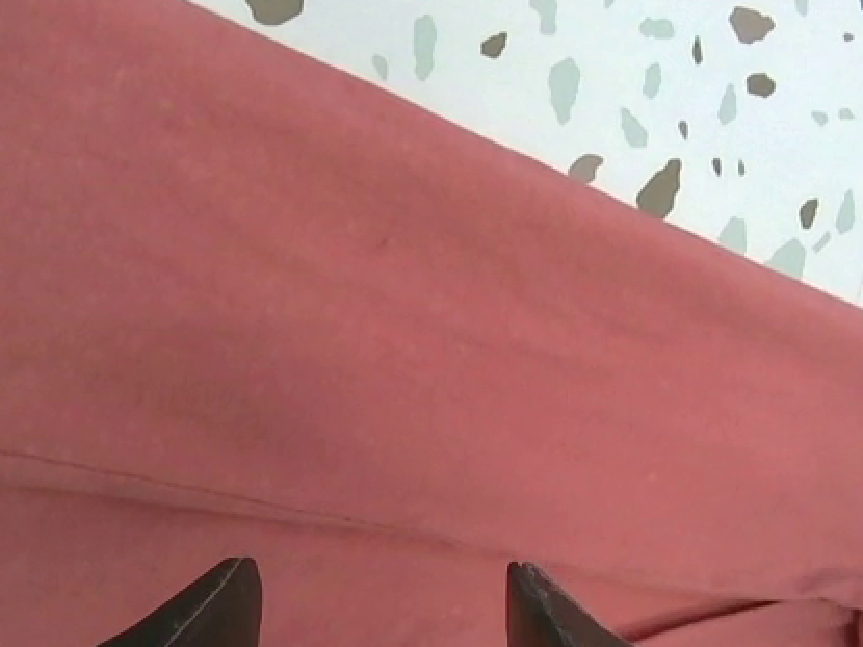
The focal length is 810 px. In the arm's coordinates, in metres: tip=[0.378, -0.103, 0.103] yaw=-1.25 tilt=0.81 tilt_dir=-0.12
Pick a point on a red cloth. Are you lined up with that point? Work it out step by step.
Red cloth: pixel (127, 298)
Going straight down, the gripper lands at: (259, 489)
Error right in the picture ~ -0.033 m
Error up in the picture ~ 0.052 m
Picture right, in the arm's axes = (cos(yaw), sin(yaw)) = (cos(-1.25), sin(-1.25)) = (0.315, -0.949)
Picture up, in the arm's axes = (-sin(yaw), cos(yaw)) = (0.949, 0.315)
Move = error right * picture right + error up * picture up = -0.033 * (0.315, -0.949) + 0.052 * (0.949, 0.315) = (0.039, 0.048) m
Goal = tip + move = (0.378, -0.103) + (0.039, 0.048) = (0.417, -0.055) m
Distance to move = sqrt(0.039**2 + 0.048**2) = 0.062 m
Lined up (within 0.02 m)? 0.062 >= 0.02, so no
